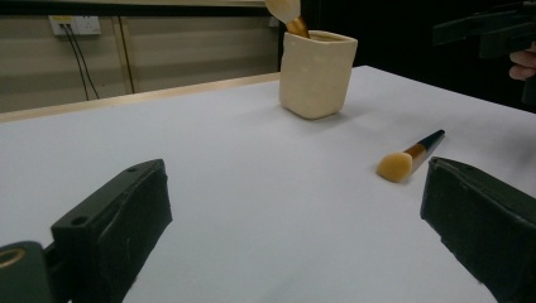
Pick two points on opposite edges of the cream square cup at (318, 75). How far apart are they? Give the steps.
Physical size ≈ 9.9 cm
Edge pixels: (280, 68), (348, 81)
Size in pixels = √((348 − 280)² + (81 − 68)²) = 69 px
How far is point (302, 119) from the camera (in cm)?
39.7
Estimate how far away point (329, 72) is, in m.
0.359
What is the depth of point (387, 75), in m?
0.649
